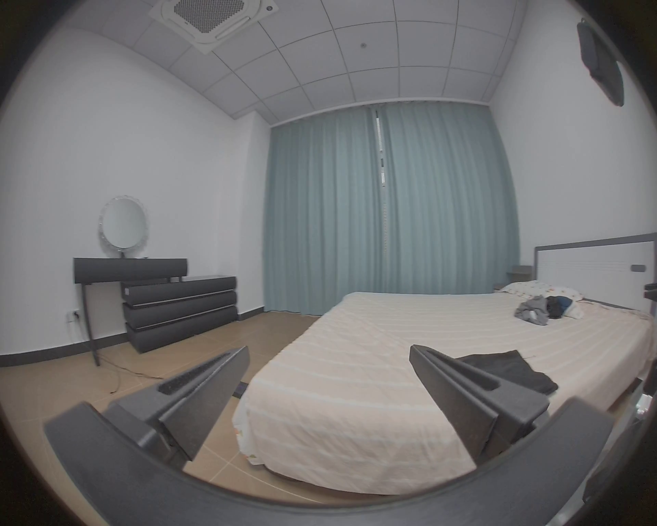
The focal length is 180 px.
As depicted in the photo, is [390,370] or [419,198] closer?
[390,370]

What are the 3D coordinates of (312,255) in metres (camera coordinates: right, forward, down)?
(-0.176, 2.172, -0.091)

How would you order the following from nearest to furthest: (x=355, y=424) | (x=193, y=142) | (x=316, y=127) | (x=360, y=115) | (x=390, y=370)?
(x=355, y=424), (x=390, y=370), (x=193, y=142), (x=360, y=115), (x=316, y=127)

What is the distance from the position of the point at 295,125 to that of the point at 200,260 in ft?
7.68

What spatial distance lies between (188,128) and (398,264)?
9.588ft

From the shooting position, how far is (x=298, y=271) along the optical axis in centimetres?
224.0

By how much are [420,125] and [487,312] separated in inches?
88.00

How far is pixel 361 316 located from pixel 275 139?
9.264 ft

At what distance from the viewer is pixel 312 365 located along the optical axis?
465mm

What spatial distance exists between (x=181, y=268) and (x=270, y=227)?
1.28 m

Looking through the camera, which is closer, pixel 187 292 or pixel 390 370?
pixel 390 370

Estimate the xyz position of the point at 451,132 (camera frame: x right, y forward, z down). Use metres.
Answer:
(1.546, 1.593, -1.628)

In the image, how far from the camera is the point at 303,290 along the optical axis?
222.1cm

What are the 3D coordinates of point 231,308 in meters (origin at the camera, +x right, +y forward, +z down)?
(-1.134, 1.922, 0.530)

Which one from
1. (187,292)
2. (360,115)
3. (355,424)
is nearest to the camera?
(355,424)

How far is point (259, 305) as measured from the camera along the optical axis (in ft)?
7.66

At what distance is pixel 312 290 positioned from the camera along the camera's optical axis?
2177 millimetres

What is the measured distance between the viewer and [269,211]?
7.804ft

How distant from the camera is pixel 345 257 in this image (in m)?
2.03

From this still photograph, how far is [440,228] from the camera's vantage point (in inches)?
66.80

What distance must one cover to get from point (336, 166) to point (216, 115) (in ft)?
6.09

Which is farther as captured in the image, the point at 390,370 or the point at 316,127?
the point at 316,127

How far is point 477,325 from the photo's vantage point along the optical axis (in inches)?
25.66
